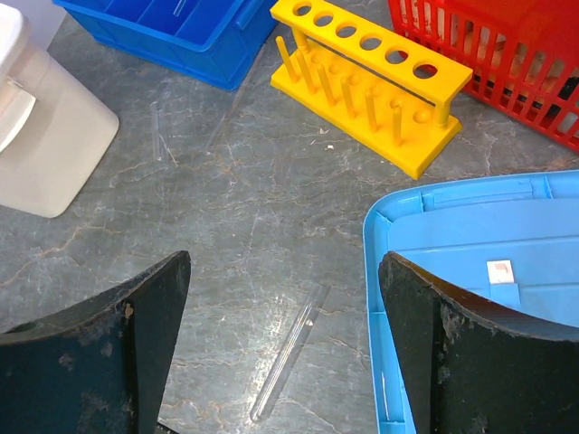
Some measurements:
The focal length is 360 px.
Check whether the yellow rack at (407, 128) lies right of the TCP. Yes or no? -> yes
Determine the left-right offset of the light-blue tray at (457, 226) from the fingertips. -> right 16.9cm
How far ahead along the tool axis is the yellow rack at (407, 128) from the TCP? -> 23.8cm
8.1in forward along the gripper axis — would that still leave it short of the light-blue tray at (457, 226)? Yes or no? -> no
